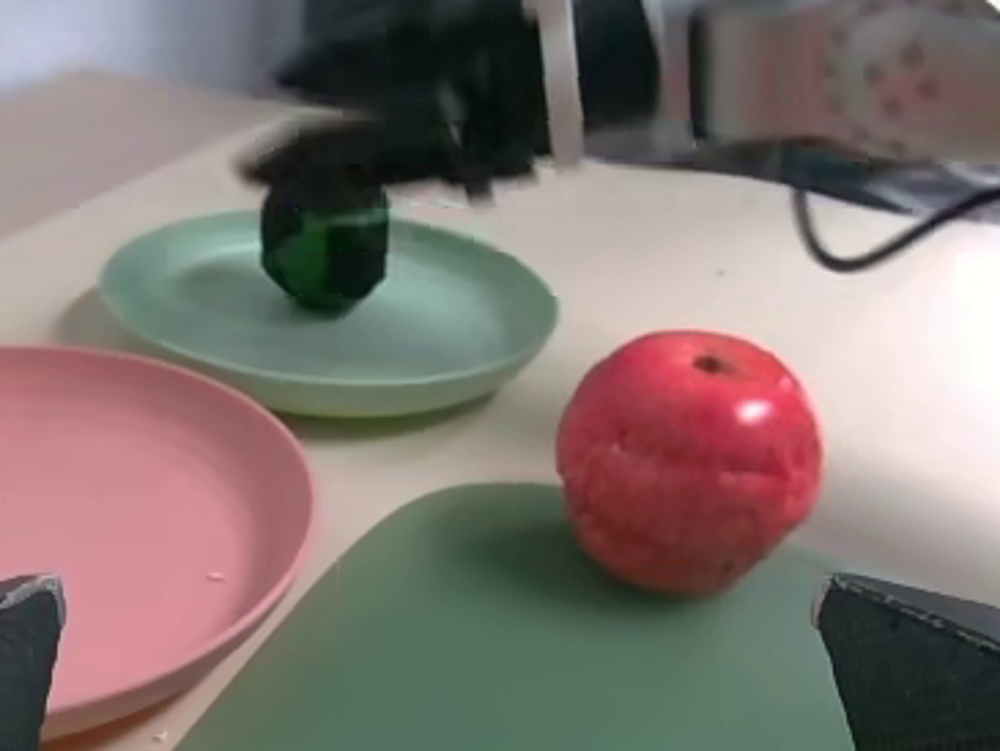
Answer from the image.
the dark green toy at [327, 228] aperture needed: 53 millimeters
